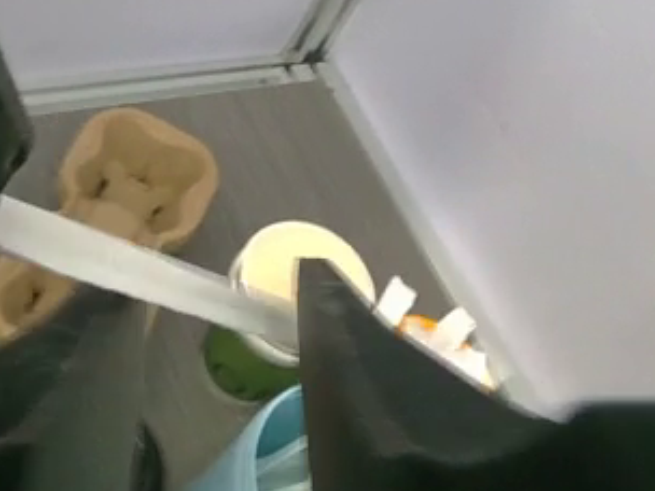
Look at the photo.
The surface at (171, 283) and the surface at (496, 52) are 24.2 inches apart.
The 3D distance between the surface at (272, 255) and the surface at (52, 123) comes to 9.8 inches.
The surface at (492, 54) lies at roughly 27.5 inches from the camera.
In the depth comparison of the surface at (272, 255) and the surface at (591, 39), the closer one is the surface at (272, 255).
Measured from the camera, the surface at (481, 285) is 30.0 inches away.
